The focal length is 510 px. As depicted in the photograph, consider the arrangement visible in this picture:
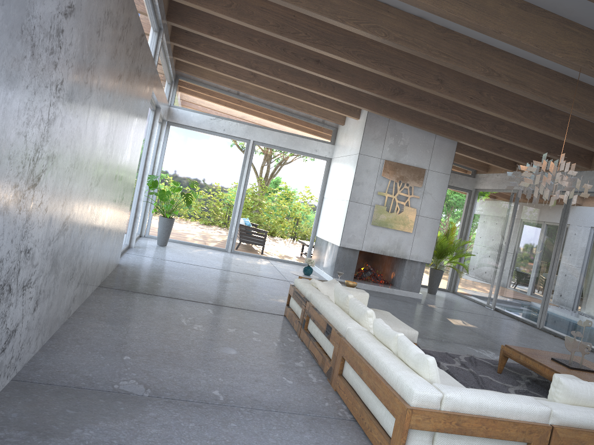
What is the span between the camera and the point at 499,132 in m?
8.95

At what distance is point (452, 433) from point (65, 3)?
3300 mm

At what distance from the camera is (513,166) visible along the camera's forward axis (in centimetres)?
1155

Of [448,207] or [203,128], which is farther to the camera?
[448,207]

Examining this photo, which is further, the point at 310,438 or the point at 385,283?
the point at 385,283

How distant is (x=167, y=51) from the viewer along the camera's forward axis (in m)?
8.86

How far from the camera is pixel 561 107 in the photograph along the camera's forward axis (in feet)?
21.6

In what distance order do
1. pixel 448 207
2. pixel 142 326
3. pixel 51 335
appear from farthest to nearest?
1. pixel 448 207
2. pixel 142 326
3. pixel 51 335

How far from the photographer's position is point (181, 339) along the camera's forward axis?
4751mm

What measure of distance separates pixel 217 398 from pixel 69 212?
1785 millimetres

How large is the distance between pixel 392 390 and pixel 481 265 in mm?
9825

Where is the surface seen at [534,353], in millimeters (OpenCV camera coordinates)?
(2628, 1453, 5690)

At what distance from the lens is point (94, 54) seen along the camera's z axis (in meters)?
3.72

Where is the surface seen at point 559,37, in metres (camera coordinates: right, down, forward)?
(2.63, -1.85, 5.15)

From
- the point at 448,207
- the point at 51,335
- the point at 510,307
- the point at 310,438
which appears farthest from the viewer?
the point at 448,207

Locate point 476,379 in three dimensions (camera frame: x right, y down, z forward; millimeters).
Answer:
(1890, 1658, 5414)

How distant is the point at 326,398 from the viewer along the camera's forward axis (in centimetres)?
402

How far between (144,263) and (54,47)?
19.1 ft

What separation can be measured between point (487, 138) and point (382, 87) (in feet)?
9.76

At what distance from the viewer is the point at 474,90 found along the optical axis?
754cm

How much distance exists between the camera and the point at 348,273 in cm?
1063

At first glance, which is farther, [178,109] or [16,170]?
[178,109]

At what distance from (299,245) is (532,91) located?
277 inches
